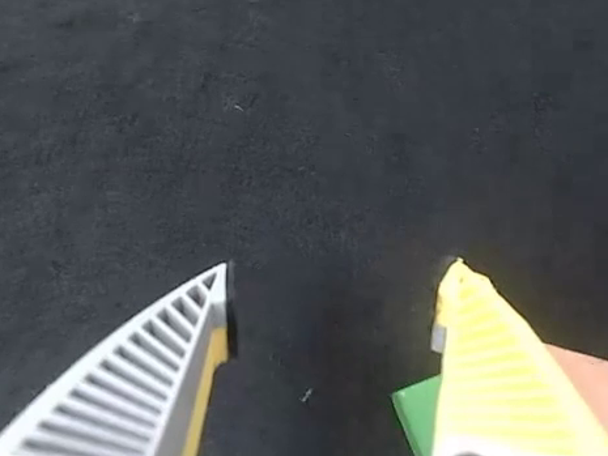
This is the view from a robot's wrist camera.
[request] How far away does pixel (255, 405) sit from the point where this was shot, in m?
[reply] 0.16 metres
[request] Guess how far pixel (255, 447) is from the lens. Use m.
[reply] 0.16 metres
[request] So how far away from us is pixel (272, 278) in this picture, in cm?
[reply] 18 centimetres
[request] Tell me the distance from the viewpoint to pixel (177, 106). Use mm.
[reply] 190 millimetres
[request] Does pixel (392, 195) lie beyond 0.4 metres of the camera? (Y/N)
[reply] N
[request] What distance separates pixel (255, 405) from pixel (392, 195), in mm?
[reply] 75 millimetres
